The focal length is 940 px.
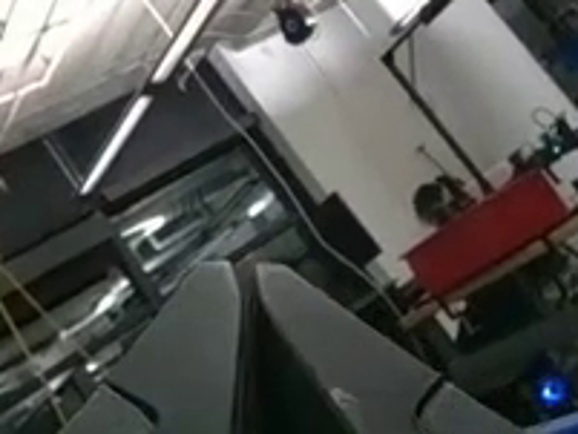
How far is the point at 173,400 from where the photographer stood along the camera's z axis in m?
0.071

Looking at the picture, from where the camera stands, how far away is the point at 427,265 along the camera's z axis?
3620 mm

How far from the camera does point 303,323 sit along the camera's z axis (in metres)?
0.089

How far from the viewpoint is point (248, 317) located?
91 mm

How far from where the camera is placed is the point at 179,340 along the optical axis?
8.2 centimetres

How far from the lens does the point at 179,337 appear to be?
0.083 m

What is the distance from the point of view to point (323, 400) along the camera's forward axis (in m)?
0.077

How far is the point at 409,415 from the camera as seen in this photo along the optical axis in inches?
2.84

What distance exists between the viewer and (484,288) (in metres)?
3.683
